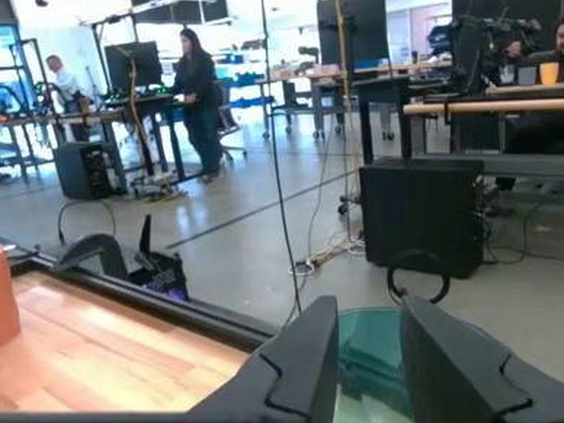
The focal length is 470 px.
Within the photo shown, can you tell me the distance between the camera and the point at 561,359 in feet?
5.522

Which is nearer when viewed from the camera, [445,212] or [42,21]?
[445,212]

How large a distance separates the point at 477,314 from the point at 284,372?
7.340ft

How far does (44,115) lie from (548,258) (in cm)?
447.9

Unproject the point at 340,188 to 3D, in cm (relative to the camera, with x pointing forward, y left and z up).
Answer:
(402.4, -51.4, 19.7)

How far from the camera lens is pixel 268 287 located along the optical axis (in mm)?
2501

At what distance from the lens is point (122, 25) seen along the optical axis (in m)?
5.397

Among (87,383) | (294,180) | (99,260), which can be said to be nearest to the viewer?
(87,383)

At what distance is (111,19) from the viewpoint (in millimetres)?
5235

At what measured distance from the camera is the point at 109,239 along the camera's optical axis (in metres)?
0.748

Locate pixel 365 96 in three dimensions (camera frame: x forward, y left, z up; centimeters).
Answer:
(266.8, -48.1, 65.1)

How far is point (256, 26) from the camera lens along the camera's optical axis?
18.011 feet

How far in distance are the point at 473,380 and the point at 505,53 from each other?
285.2 centimetres

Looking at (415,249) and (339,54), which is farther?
(339,54)

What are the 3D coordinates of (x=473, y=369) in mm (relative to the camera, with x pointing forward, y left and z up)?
(67, -29, -24)

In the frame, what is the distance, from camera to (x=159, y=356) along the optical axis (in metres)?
0.468

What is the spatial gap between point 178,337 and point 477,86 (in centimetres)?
244.4

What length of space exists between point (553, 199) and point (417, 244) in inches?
31.70

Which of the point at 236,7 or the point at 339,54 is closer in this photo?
the point at 339,54

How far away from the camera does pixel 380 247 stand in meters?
2.569

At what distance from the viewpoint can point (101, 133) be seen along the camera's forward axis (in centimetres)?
422.7

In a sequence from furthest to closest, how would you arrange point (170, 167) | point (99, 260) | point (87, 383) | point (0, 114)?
point (0, 114) > point (170, 167) > point (99, 260) > point (87, 383)

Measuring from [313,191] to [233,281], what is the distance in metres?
1.679
